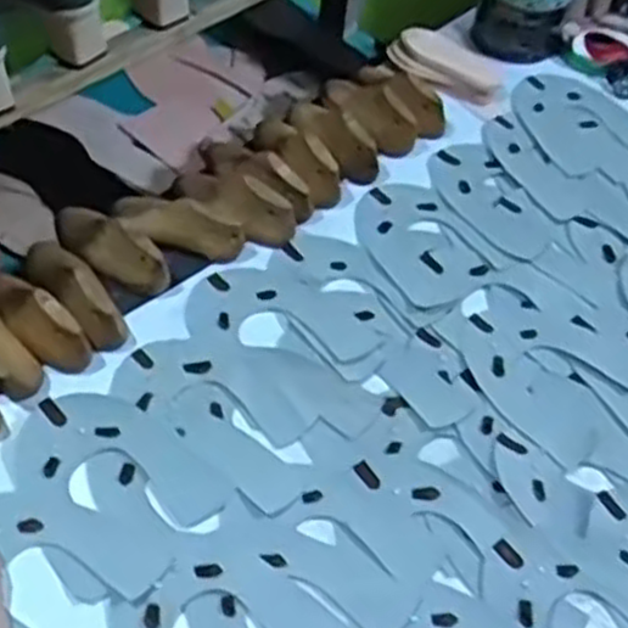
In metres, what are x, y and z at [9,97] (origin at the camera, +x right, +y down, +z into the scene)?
(-0.287, -0.203, 0.843)

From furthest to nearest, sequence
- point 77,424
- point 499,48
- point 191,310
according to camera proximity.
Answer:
point 499,48
point 191,310
point 77,424

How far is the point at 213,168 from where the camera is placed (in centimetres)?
95.5

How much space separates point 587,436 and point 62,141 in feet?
2.48

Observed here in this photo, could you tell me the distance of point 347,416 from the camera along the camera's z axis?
0.80m

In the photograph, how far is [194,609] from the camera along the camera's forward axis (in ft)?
2.22

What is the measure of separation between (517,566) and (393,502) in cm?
11.1

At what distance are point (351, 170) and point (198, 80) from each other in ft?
1.40

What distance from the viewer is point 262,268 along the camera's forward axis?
900mm

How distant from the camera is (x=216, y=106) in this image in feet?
4.13

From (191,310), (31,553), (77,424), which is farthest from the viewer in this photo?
(191,310)

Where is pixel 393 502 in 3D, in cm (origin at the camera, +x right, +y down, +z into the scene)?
(6.6, 15.7, 74.8)

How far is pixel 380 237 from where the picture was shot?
947mm

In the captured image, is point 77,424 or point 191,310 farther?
point 191,310

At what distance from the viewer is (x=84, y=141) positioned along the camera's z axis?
1172 millimetres

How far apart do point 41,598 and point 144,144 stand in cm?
68.3

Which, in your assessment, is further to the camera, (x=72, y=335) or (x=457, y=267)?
(x=457, y=267)

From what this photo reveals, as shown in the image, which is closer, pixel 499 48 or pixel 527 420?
pixel 527 420

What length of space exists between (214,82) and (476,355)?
649 millimetres

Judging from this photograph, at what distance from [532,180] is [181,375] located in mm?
465

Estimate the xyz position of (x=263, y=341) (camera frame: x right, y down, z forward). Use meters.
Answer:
(-0.048, 0.026, 0.837)

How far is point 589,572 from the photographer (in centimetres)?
72.5

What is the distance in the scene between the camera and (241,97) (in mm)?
1276
